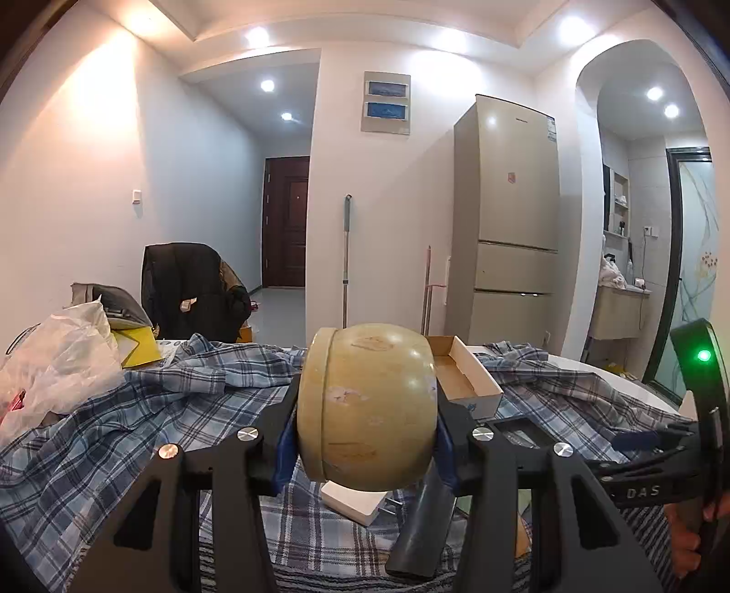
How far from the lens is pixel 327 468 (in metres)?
0.083

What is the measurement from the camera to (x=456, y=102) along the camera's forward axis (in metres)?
1.502

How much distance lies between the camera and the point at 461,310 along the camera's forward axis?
1556mm

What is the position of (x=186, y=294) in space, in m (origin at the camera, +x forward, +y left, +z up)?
(1.290, 0.958, 0.073)

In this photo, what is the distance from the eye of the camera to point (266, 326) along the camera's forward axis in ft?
8.970

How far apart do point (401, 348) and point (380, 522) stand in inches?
7.35

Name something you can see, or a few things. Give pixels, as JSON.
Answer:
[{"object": "crumpled clear plastic bag", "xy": [59, 365]}]

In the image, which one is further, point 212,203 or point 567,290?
point 212,203

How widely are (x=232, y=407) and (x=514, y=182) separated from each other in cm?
150.3

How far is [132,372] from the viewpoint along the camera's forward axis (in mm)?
260

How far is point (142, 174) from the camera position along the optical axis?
1.385 meters

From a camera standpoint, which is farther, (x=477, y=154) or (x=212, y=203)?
(x=212, y=203)

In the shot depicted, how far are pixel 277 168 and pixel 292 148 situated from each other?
0.412 metres

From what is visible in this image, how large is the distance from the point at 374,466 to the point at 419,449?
1.6 cm

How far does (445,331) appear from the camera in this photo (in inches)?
72.11

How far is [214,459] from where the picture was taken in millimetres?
62

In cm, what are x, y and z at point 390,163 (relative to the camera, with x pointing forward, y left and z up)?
(163.1, -16.3, 93.3)
